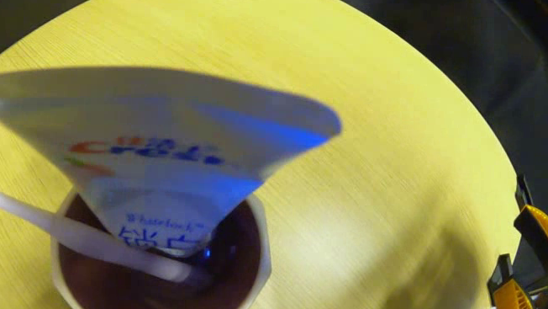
The estimated depth of the spot at column 96, row 0 from the camera is 25.0 cm.
The spot at column 376, row 220 appears at a camera distance of 21.2 cm.
In the real scene, the spot at column 252, row 78 and the spot at column 376, row 220 are separated by 17.2 cm, point to point.
